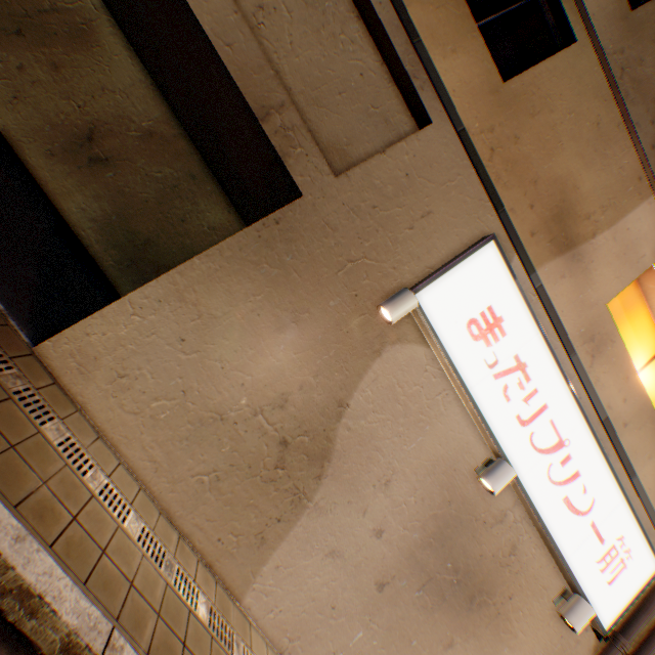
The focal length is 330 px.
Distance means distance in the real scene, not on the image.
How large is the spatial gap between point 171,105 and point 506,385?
887 cm

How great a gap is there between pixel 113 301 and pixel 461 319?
21.3 ft

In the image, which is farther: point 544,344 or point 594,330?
point 594,330

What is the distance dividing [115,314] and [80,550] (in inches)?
83.1

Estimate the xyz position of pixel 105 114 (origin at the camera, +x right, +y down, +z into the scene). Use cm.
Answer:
(-493, -475, 729)

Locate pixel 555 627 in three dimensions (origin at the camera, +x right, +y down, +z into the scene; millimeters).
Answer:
(3553, 4686, 5109)

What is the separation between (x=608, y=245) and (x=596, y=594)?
17.8 feet

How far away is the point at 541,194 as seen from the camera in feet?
16.1

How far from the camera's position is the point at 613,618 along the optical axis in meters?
5.12

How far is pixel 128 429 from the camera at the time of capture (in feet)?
11.5

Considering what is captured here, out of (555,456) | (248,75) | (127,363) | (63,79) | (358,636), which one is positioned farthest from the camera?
(63,79)

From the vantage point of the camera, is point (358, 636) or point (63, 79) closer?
point (358, 636)

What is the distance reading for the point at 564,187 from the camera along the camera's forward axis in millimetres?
5031

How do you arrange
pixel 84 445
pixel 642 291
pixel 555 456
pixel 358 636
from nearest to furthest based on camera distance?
pixel 84 445 < pixel 358 636 < pixel 555 456 < pixel 642 291

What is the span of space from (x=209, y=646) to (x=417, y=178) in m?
5.52

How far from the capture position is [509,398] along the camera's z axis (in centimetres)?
453

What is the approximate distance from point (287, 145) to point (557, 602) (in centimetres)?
773

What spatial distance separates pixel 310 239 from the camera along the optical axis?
400 centimetres

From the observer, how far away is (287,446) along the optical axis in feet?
13.0

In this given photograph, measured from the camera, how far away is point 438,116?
4.44 m

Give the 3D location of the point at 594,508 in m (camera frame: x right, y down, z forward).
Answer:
(4.05, 2.74, 4.97)

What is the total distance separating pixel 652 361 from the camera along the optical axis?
6.42 m

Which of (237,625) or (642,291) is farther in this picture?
(642,291)
